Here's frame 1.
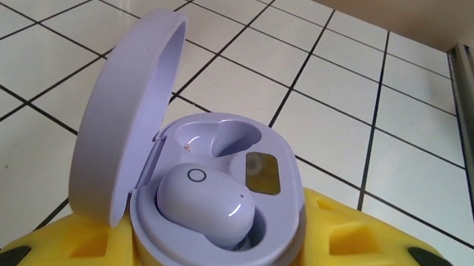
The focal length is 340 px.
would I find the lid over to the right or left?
left

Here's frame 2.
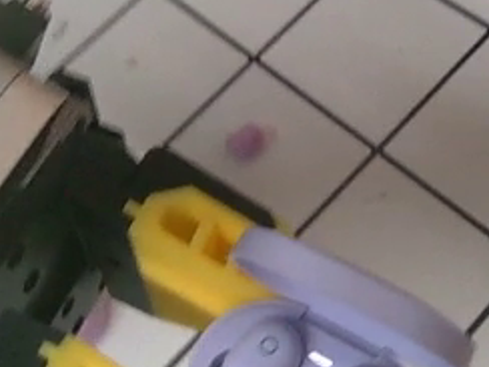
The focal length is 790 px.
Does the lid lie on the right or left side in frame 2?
right

